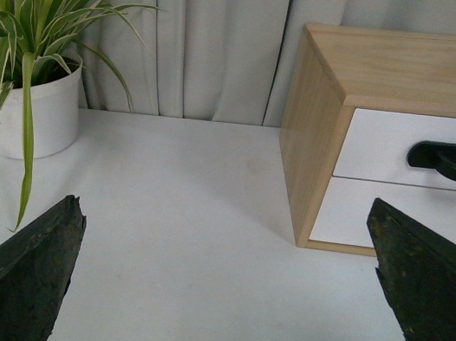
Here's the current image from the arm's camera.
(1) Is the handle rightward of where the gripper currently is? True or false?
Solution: true
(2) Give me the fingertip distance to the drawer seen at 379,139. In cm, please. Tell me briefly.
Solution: It measures 28.7 cm.
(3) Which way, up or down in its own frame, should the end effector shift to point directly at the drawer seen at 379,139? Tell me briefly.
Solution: Go down.
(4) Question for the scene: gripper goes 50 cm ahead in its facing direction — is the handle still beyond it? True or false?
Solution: false
